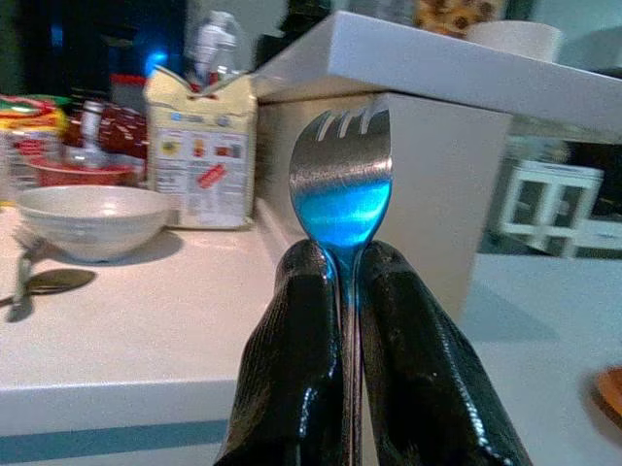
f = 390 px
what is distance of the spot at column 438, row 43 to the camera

222 mm

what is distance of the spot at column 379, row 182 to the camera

108 mm

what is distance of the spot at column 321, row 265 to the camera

87 mm

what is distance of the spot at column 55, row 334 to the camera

279 mm

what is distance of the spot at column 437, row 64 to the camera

225 mm

